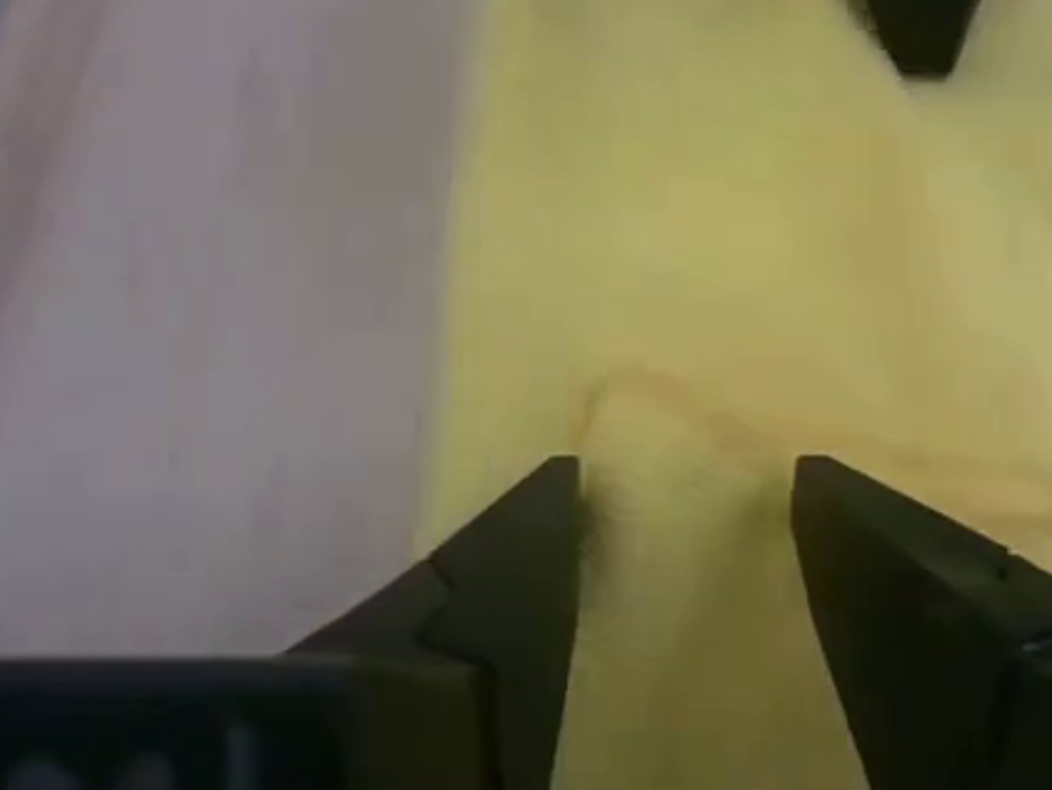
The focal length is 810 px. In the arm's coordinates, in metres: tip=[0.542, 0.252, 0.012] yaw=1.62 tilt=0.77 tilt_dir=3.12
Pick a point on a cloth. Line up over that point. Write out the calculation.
Cloth: at (1020, 281)
Where the gripper would land: (667, 509)
Gap right in the picture ~ 0.062 m
Gap up in the picture ~ 0.039 m
Picture right, in the arm's axes = (cos(yaw), sin(yaw)) = (cos(1.62), sin(1.62)) = (-0.049, 0.999)
Picture up, in the arm's axes = (-sin(yaw), cos(yaw)) = (-0.999, -0.049)
Move = gap right * picture right + gap up * picture up = 0.062 * (-0.049, 0.999) + 0.039 * (-0.999, -0.049) = (-0.042, 0.060) m
Goal = tip + move = (0.542, 0.252) + (-0.042, 0.060) = (0.500, 0.312) m
Length of the move = sqrt((-0.042)**2 + 0.060**2) = 0.073 m
Lined up to begin with (within 0.02 m)? 0.073 >= 0.02, so no
